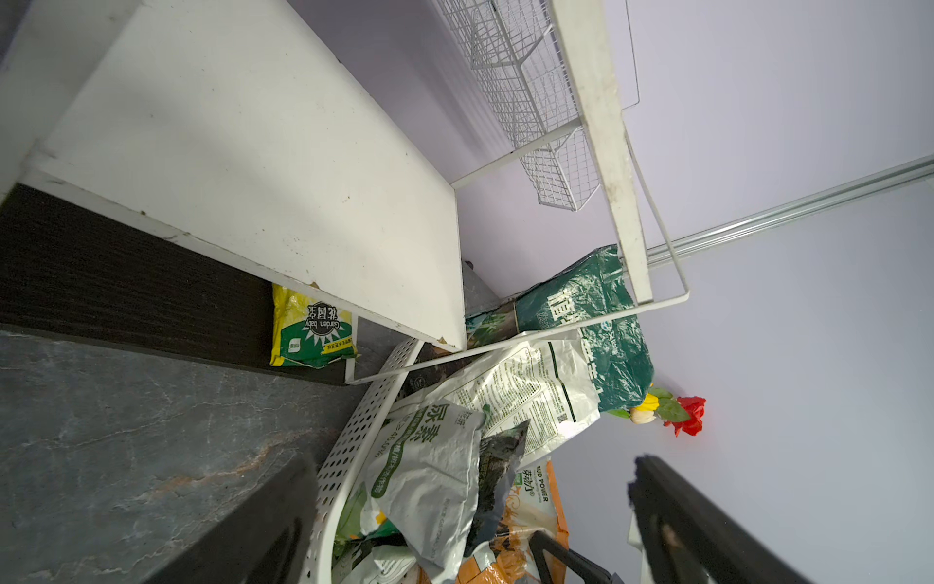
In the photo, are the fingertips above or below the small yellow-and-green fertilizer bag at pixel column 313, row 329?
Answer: Below.
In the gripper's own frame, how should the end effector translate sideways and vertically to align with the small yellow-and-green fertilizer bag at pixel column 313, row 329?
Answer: 17cm to the left, 11cm down.
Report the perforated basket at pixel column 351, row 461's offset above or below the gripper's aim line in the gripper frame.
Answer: 19cm down.
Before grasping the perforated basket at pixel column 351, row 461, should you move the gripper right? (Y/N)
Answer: N.
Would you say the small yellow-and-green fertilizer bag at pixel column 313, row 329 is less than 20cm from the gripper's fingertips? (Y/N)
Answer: N.
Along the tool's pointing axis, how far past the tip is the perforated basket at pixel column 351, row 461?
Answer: About 14cm.
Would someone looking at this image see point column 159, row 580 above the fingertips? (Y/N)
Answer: N.
